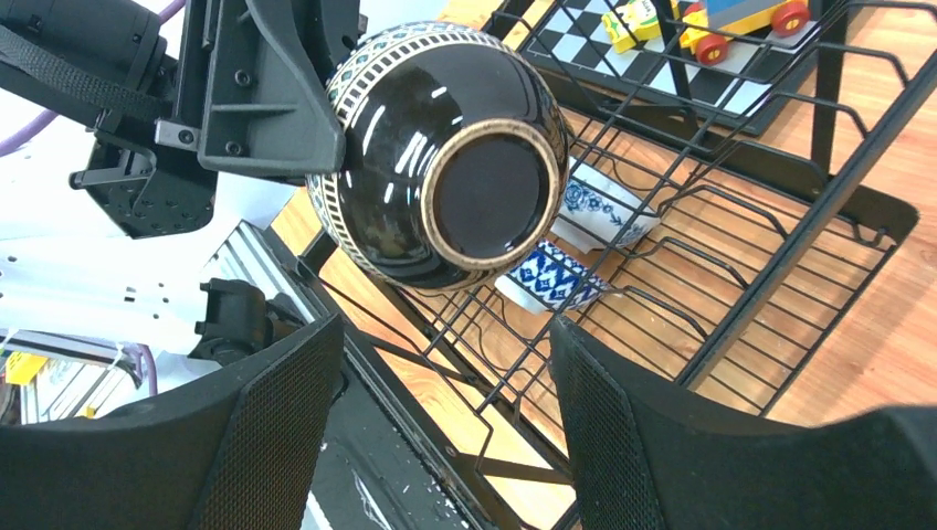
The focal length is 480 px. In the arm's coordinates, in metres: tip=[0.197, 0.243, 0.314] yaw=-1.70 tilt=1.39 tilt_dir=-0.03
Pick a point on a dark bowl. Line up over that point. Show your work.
Dark bowl: at (442, 155)
Going straight down, the gripper lands at: (635, 445)
Error right in the image: about 0.011 m (measured in the arm's xy plane; from this camera angle, the point appears left of the landing spot)
Error up in the image: about 0.049 m
Image right, in the arm's axes = (cos(yaw), sin(yaw)) = (cos(-1.70), sin(-1.70)) = (-0.129, -0.992)
Image up, in the arm's axes = (-sin(yaw), cos(yaw)) = (0.992, -0.129)
Move = error right * image right + error up * image up = 0.011 * (-0.129, -0.992) + 0.049 * (0.992, -0.129) = (0.047, -0.017) m
Goal = tip + move = (0.197, 0.243) + (0.047, -0.017) = (0.244, 0.226) m
Distance to move = sqrt(0.047^2 + (-0.017)^2) = 0.050 m
Lined up already (within 0.02 m)? 0.050 >= 0.02, so no
